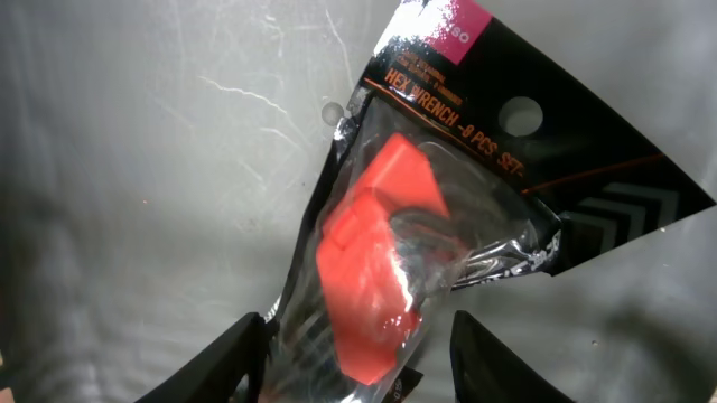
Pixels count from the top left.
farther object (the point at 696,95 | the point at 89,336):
The point at 89,336
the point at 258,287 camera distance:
133 millimeters
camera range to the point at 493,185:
93 millimeters
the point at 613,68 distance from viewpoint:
94 millimeters
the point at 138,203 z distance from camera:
127 millimeters
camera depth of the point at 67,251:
135 millimeters
